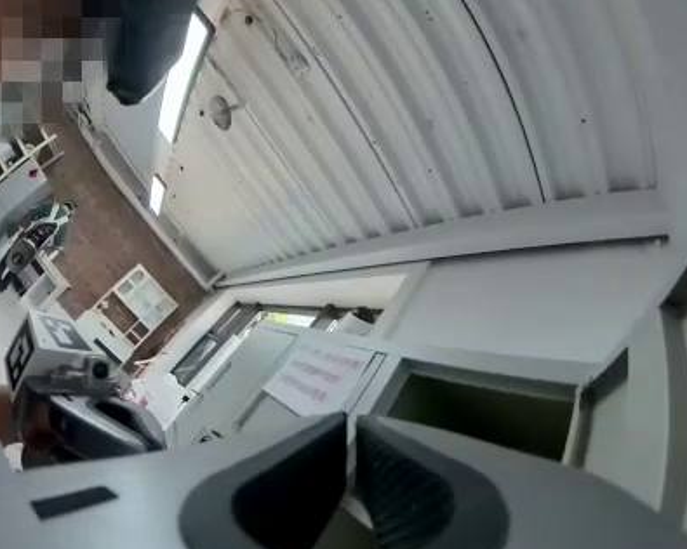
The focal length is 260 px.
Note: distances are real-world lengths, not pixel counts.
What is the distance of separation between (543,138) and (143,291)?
5386 millimetres

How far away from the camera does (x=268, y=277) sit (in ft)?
9.629

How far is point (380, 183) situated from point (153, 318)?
4623mm

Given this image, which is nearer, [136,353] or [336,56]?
[336,56]

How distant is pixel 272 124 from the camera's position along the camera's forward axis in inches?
63.19

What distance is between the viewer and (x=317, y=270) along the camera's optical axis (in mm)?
2191

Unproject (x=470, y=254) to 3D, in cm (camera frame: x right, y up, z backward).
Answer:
(64.1, 10.7, -124.3)

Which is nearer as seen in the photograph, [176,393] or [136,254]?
[176,393]

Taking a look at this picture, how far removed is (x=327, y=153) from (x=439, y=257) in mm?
917

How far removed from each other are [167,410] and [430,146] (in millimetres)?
2258

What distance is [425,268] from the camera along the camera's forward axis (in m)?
1.365

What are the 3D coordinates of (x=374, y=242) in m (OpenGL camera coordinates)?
(0.209, 0.218, -1.758)

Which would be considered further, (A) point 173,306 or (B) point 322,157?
(A) point 173,306

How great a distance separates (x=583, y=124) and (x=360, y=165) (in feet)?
3.676

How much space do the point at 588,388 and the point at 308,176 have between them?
184.9 cm

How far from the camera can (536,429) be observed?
277 millimetres

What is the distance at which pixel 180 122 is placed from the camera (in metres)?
1.523

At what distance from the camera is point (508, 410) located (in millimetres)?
289

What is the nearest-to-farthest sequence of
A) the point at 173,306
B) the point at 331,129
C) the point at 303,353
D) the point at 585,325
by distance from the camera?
the point at 303,353, the point at 585,325, the point at 331,129, the point at 173,306

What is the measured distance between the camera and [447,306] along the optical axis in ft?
3.545

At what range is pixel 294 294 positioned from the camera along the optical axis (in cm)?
254.5

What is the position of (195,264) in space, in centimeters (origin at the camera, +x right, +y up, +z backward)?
(-260.8, 18.8, -436.9)

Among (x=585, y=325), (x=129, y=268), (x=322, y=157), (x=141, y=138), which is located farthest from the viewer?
(x=129, y=268)
